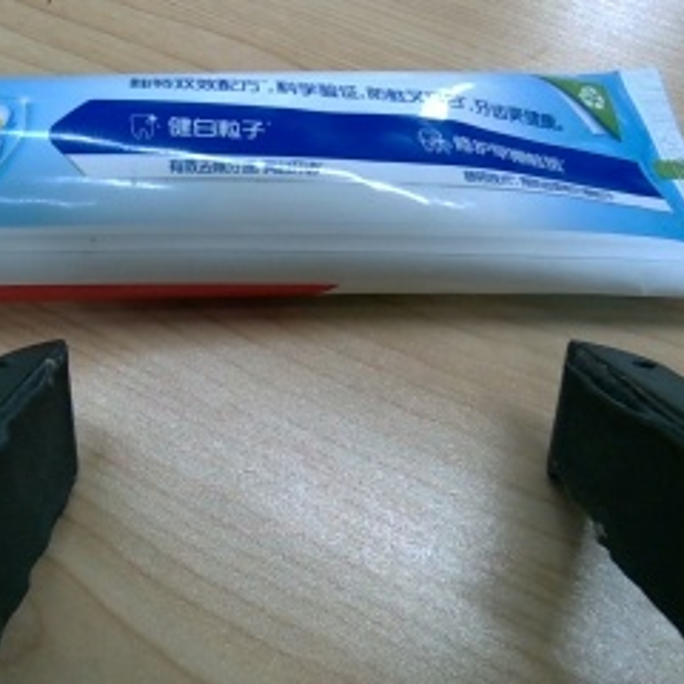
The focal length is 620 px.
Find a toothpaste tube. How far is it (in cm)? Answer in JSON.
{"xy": [232, 183], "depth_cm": 10.0}
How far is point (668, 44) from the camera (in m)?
0.156
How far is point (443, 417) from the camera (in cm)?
10.9
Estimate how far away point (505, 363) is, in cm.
11.4
